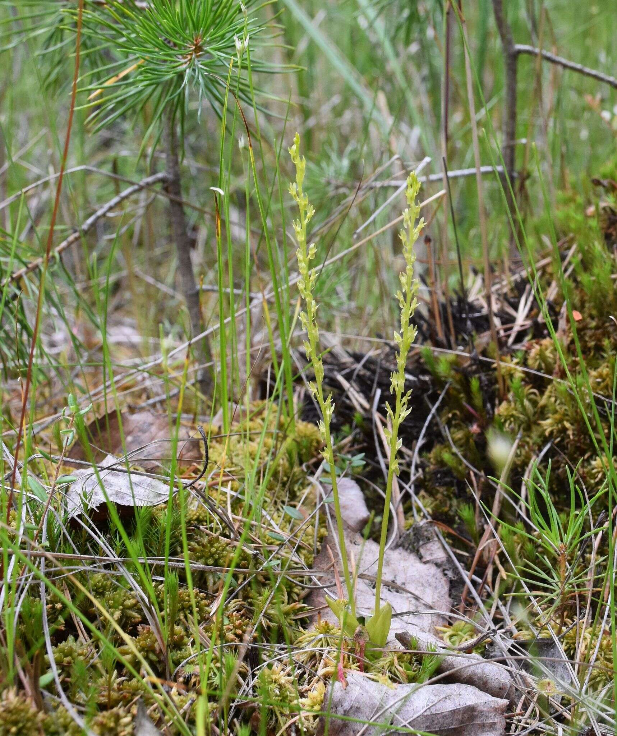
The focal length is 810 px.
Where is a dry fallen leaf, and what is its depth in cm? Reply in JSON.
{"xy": [398, 571], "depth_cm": 24.7}
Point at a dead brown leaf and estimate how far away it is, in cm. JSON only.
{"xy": [138, 440], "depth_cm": 28.0}
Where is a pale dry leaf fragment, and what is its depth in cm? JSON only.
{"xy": [462, 665], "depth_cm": 20.9}
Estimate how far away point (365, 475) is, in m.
0.279
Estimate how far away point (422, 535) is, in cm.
25.8
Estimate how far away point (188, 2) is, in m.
0.235
